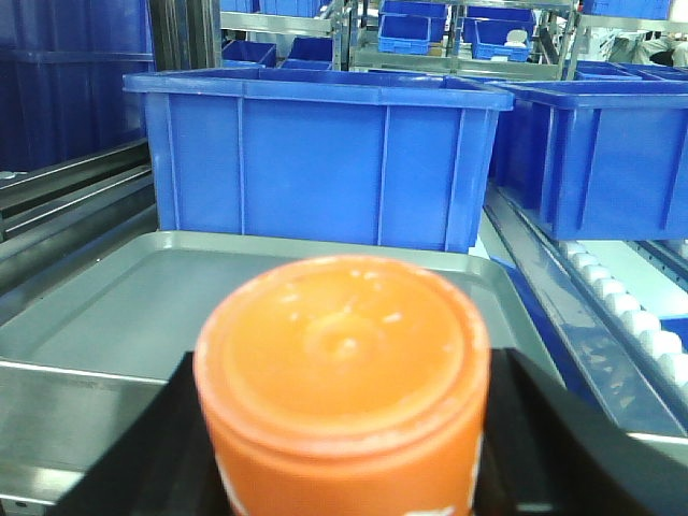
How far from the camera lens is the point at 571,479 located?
87 millimetres

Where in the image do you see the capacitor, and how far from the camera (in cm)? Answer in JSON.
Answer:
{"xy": [342, 376], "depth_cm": 7.7}

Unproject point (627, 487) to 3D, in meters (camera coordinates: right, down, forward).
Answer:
(0.039, 0.034, 0.073)

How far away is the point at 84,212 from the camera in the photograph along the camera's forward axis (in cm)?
58.9

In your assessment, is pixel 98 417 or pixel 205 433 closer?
pixel 205 433

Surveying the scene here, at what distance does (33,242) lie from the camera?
1.641ft

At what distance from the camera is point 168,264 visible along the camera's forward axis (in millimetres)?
500

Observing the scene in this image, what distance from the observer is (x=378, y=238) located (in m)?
0.537

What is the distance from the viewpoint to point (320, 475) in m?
0.068

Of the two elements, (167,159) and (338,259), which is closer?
(338,259)

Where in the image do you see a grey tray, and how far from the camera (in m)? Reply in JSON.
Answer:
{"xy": [151, 300], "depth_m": 0.433}

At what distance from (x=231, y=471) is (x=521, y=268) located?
460 millimetres

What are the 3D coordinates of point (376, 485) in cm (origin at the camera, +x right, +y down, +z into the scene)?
(0.4, 3.2, 6.9)

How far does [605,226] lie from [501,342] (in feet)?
1.133

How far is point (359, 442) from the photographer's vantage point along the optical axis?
68 millimetres

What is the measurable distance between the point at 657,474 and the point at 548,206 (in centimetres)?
64.2

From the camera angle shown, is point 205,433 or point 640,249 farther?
point 640,249

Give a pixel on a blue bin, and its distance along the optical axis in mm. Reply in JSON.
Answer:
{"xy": [324, 162], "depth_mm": 519}

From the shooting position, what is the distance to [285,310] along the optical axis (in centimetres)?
9.0
